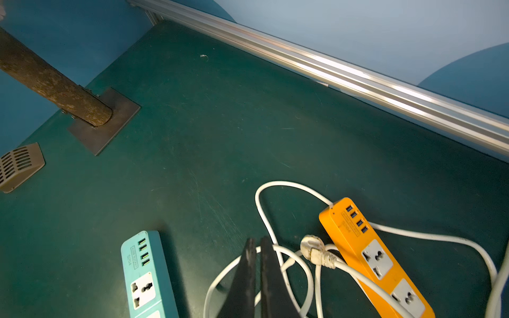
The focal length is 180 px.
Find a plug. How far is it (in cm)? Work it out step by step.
Position in the image: (312, 249)
Edge pixels: (311, 262), (325, 246)
Span in the image = √((325 − 311)² + (262 − 246)²) = 21 px
True span ≈ 2.9 cm
Distance from the camera = focal length × true span / span in the image = 180 × 2.9 / 21 = 24.9 cm
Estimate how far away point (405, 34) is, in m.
0.27
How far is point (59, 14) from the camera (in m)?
0.46
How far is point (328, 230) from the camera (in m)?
0.27
